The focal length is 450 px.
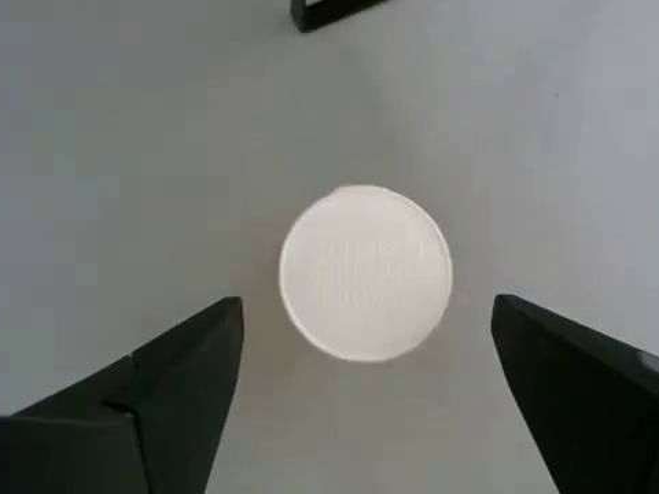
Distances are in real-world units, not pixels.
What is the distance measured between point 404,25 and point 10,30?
0.161 metres

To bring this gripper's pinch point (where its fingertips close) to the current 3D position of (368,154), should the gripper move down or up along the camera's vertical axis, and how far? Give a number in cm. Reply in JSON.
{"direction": "up", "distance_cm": 5.6}

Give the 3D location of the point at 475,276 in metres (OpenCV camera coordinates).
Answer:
(0.060, 0.012, 0.180)

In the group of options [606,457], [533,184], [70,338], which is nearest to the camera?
[606,457]

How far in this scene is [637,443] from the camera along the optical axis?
0.066 meters

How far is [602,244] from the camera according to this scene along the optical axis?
0.187 meters

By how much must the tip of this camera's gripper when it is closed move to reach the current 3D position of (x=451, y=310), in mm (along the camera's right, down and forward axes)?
(36, 8, 68)

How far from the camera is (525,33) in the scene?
0.651ft

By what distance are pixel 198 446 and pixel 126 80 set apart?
15.4cm

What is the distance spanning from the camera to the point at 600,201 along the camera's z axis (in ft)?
0.624

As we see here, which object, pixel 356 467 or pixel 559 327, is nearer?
pixel 559 327

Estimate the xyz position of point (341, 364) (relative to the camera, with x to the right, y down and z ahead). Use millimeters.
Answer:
(5, 45, 171)

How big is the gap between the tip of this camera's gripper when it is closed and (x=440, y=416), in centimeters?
8.3

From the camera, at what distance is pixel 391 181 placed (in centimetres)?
18.3

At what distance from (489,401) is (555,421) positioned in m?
0.094

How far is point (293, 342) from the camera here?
170mm

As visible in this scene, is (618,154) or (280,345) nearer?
(280,345)

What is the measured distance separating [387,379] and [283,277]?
0.088m

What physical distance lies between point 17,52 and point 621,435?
0.749 ft

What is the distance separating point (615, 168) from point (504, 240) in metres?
0.063

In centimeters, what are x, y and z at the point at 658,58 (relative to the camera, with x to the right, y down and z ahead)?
(15.3, -8.8, 20.2)

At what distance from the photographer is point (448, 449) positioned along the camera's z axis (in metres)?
0.169

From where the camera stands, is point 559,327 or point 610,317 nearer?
point 559,327

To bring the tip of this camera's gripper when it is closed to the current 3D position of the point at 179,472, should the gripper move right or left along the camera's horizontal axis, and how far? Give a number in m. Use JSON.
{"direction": "left", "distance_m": 0.037}

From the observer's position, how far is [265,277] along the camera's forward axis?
0.173 metres

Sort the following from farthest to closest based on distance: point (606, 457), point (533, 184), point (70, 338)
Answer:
point (533, 184)
point (70, 338)
point (606, 457)

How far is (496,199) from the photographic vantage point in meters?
0.186
